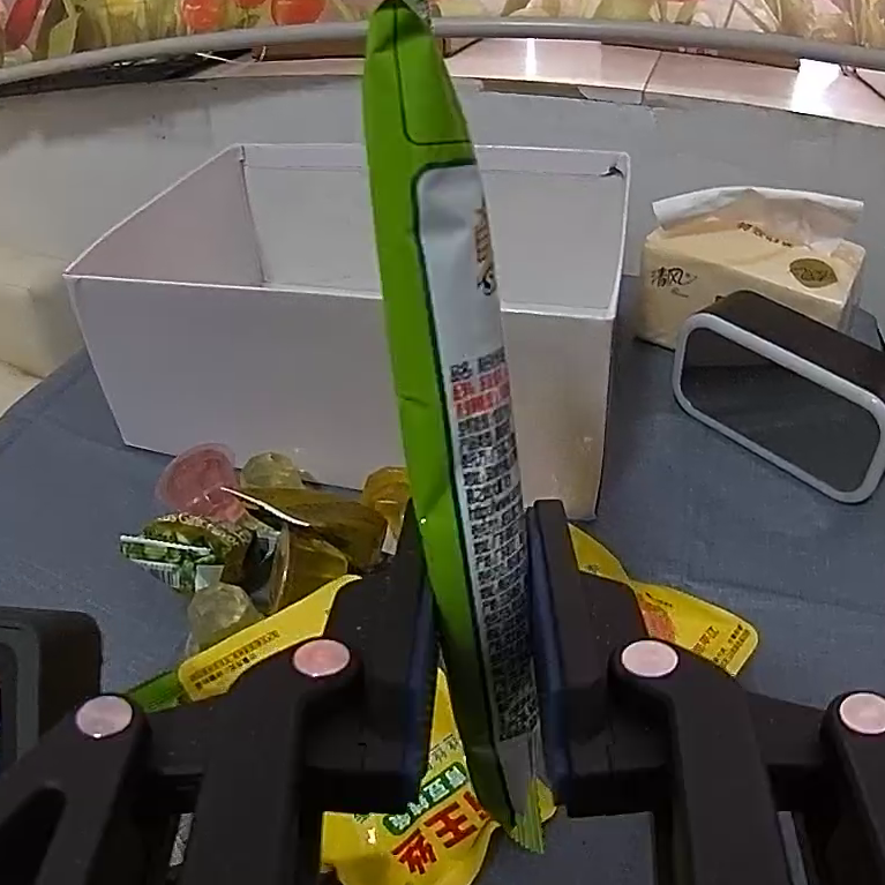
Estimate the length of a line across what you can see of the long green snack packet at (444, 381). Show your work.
Real size ≈ 1.5 cm
Edge pixels: (395, 387), (507, 374)
Size in the image = sqrt((507 - 395)^2 + (387 - 374)^2) = 113 px
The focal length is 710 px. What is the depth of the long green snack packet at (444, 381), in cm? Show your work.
Depth = focal length * real size / size in the image = 710 * 1.5 / 113 = 9.4 cm
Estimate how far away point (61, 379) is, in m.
0.455
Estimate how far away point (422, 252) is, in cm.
8.7
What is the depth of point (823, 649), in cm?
26.8
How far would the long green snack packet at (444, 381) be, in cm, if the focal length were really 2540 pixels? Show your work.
Depth = focal length * real size / size in the image = 2540 * 1.5 / 113 = 33.7 cm
